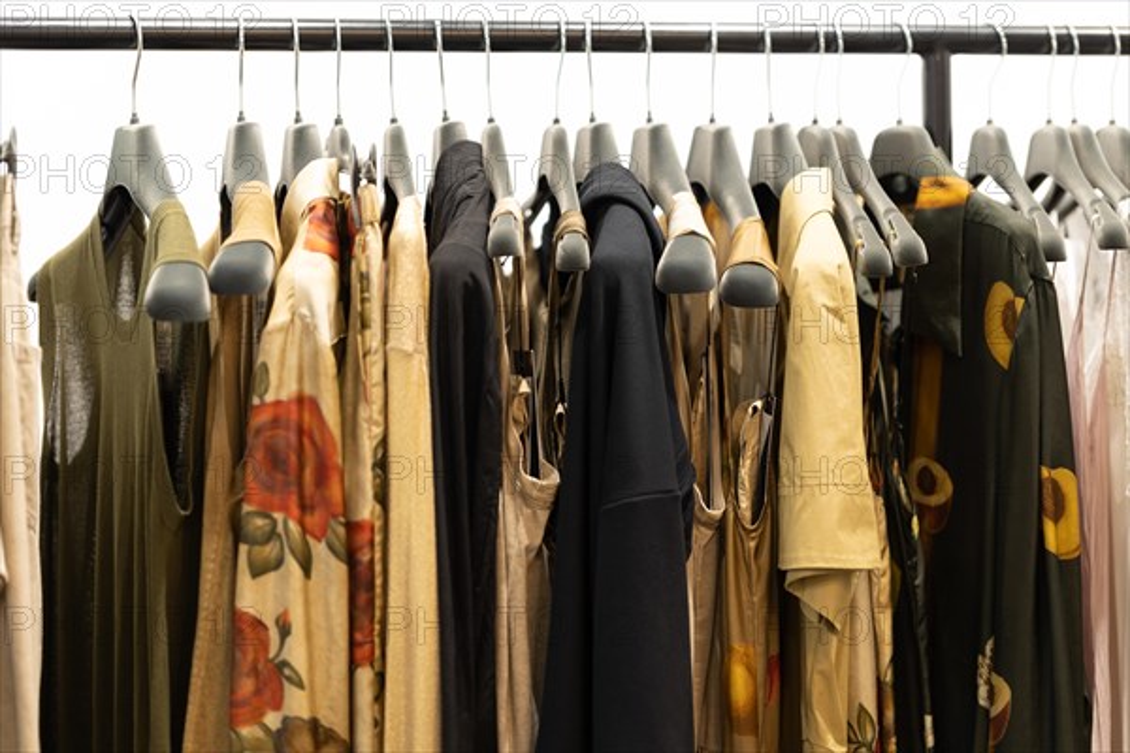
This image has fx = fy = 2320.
Operator: Depth to the gray plastic hanger at (149, 192), please. (Unit: m) Round it. Reply in plain English.
Robot: In this image, the depth of the gray plastic hanger at (149, 192) is roughly 2.0 meters.
Operator: What distance is there between the hanging garment at (298, 497) and the hanger hook at (136, 68)? (Unit: m) Round it. Reply in plain English.
Robot: The estimated distance from the hanger hook at (136, 68) to the hanging garment at (298, 497) is 0.4 meters.
Operator: Report the point-to-point distance between the gray plastic hanger at (149, 192) and the spot at pixel (985, 379). (Unit: m) Round it. Reply in plain English.
Robot: The gray plastic hanger at (149, 192) and the spot at pixel (985, 379) sit about 0.7 meters from each other.
Operator: How much distance separates the camera from the hanging garment at (298, 497)? (Unit: m) Round it. Reply in plain English.
Robot: From where the picture was taken, the hanging garment at (298, 497) is about 1.9 meters away.
